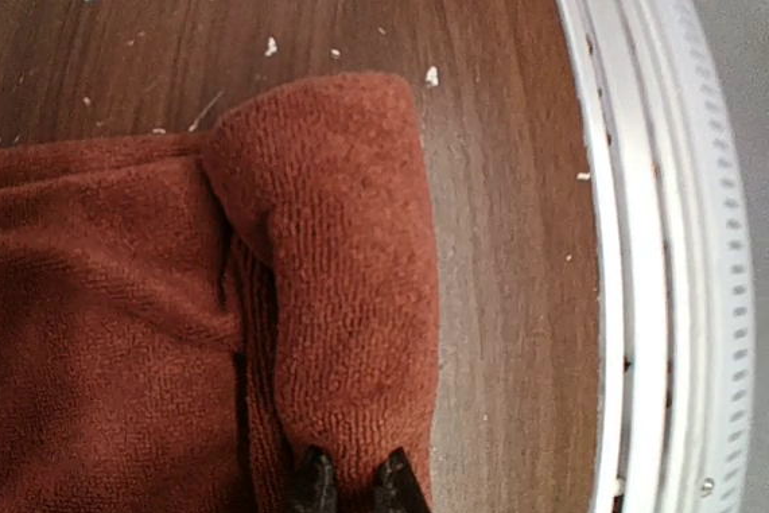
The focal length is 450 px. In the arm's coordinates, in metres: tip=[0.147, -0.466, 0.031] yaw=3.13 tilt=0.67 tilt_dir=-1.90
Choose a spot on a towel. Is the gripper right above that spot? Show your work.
Towel: at (147, 317)
Where the gripper would land: (333, 439)
Gap right in the image ~ -0.048 m
Gap up in the image ~ 0.032 m
Image right, in the arm's axes = (cos(yaw), sin(yaw)) = (cos(3.13), sin(3.13)) = (-1.000, 0.012)
Image up, in the arm's axes = (-sin(yaw), cos(yaw)) = (-0.012, -1.000)
Move = gap right * image right + gap up * image up = -0.048 * (-1.000, 0.012) + 0.032 * (-0.012, -1.000) = (0.048, -0.033) m
Target = tip + move = (0.147, -0.466) + (0.048, -0.033) = (0.195, -0.499) m
Distance to move = sqrt(0.048**2 + (-0.033)**2) = 0.058 m
Lined up (within 0.02 m)? 0.058 >= 0.02, so no
